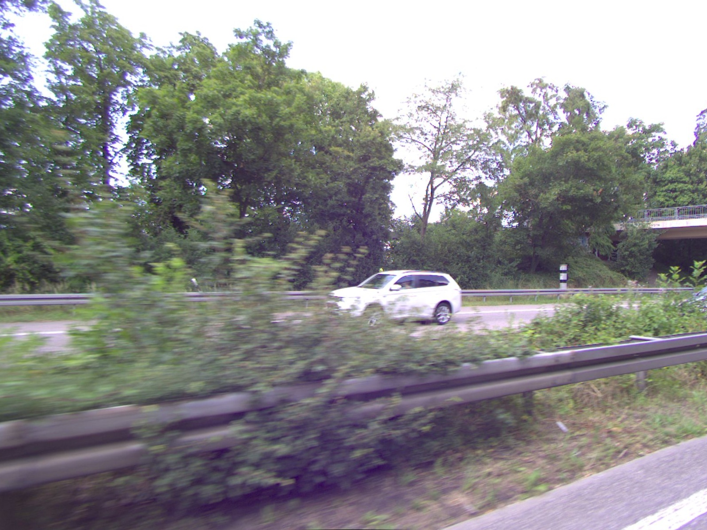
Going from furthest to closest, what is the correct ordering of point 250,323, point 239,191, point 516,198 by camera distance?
point 516,198 > point 239,191 > point 250,323

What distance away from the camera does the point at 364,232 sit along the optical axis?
22.8m

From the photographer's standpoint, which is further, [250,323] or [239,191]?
[239,191]

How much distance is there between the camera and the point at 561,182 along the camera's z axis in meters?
25.4

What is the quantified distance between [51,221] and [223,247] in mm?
16870

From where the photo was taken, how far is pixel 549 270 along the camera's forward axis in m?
32.0

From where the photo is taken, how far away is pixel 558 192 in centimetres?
2527

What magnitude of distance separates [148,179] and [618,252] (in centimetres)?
3741

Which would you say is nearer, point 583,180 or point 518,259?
point 583,180

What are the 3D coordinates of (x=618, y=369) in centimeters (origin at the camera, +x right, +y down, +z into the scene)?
(303, 115, 493)

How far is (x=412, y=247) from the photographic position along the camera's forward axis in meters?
24.3

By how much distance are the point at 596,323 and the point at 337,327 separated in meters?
5.68

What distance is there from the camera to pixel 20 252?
15682mm

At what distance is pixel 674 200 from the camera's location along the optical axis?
42.1 meters

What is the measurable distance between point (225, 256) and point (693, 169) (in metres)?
51.3

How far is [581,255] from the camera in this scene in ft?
114

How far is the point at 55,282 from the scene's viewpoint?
16053mm

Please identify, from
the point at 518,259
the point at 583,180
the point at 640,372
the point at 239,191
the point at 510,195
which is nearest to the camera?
the point at 640,372

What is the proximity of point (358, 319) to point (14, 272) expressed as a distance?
681 inches

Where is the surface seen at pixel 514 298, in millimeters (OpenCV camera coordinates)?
(8670, 1737, 23333)

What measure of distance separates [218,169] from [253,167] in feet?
4.68

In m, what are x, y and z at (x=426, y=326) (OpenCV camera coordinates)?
(0.56, 0.45, 3.34)

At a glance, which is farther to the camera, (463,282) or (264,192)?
(264,192)
